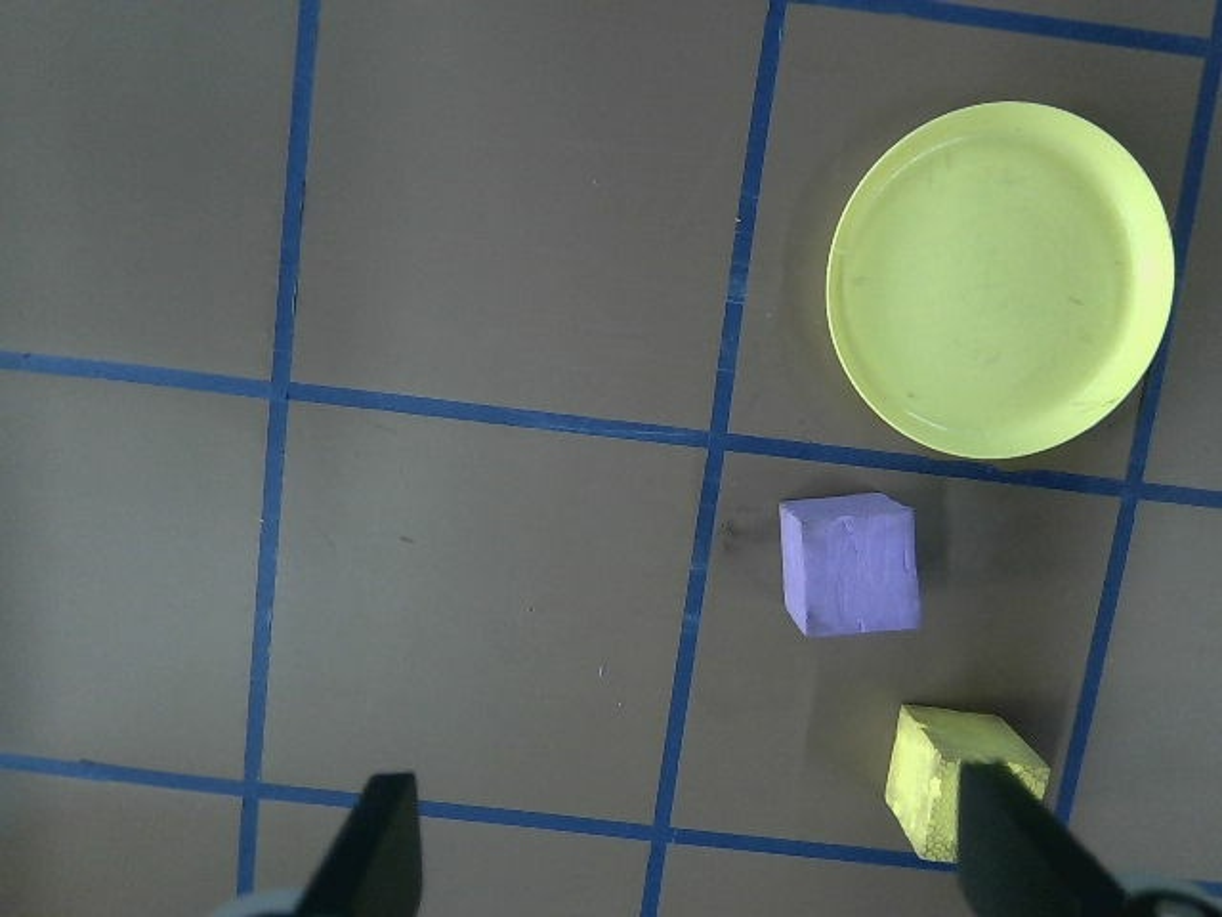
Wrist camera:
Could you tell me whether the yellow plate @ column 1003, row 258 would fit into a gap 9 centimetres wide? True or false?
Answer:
false
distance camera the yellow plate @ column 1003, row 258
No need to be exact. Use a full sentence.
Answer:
The yellow plate @ column 1003, row 258 lies at roughly 48 centimetres from the camera.
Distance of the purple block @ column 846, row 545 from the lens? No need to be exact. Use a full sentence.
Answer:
The camera is separated from the purple block @ column 846, row 545 by 44 centimetres.
